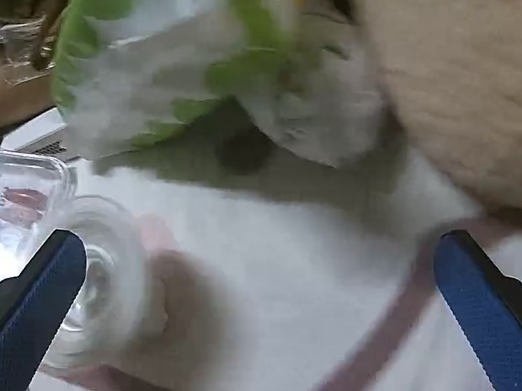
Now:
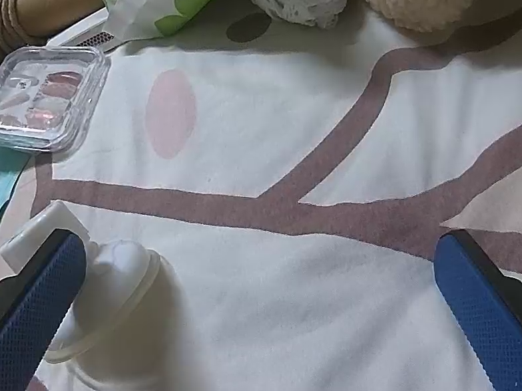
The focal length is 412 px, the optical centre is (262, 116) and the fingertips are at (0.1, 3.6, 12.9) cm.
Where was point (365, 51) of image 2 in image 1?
[406, 209]
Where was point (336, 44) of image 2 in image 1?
[366, 190]
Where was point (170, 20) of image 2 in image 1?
[144, 137]
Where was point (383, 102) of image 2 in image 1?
[427, 297]
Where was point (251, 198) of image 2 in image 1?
out of view
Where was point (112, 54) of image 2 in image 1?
[76, 165]
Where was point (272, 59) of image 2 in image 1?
[281, 212]
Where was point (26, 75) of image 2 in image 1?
out of view
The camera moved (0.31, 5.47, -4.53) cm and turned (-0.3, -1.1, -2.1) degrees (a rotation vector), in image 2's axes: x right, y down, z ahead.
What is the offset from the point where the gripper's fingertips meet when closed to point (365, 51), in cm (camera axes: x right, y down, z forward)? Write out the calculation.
Same point in image 1: (406, 209)
Lens distortion: large, but it has little effect on this depth
Corrected for the turn = (406, 209) rotated by (0.3, 1.1, 2.1) degrees = (411, 213)
Parallax in y = 213 - 51 = 162 px
Pixels from centre = 213 - 116 = 97 px
Depth = (focal length * move down - pixels from centre * move ahead) / parallax = (412 * 5.47 - 97 * (-4.53)) / 162 = (2253.64 - (-439.41)) / 162 = 2693.05 / 162 = 16.6 cm
Right of the camera ≈ 4.3 cm
Down from the camera ≈ -2.7 cm
From the fingertips = (right, down, depth) - fingertips = (4.3, -2.7, 16.6) - (0.1, 3.6, 12.9) = (4.2, -6.3, 3.7) cm
Between the fingers? no
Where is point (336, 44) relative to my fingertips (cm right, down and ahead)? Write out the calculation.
Same point in image 1: (366, 190)
Lens distortion: small
Corrected for the turn = (366, 190) rotated by (0.3, 1.1, 2.1) degrees = (372, 192)
Parallax in y = 192 - 44 = 148 px
Pixels from centre = 192 - 116 = 76 px
Depth = (focal length * move down - pixels from centre * move ahead) / parallax = (412 * 5.47 - 76 * (-4.53)) / 148 = (2253.64 - (-344.28)) / 148 = 2597.92 / 148 = 17.6 cm
Right of the camera = (x - centre x) * depth / focal length = (336 - 262) * 17.6 / 412 = 3.2 cm
Down from the camera = (y - centre y) * depth / focal length = (44 - 116) * 17.6 / 412 = -3.1 cm
From the fingertips = (right, down, depth) - fingertips = (3.2, -3.1, 17.6) - (0.1, 3.6, 12.9) = (3.1, -6.7, 4.7) cm
Between the fingers? no
